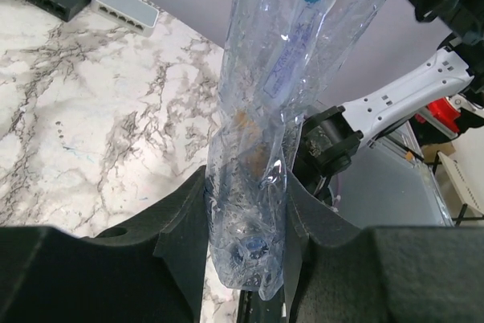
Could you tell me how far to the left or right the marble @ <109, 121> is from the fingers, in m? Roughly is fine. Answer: About 0.19m to the left, I think.
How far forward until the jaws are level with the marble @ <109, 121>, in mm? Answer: It's 193mm.
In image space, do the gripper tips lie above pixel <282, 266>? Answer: Yes.
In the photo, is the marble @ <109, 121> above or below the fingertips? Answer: In the photo, the marble @ <109, 121> is above the fingertips.
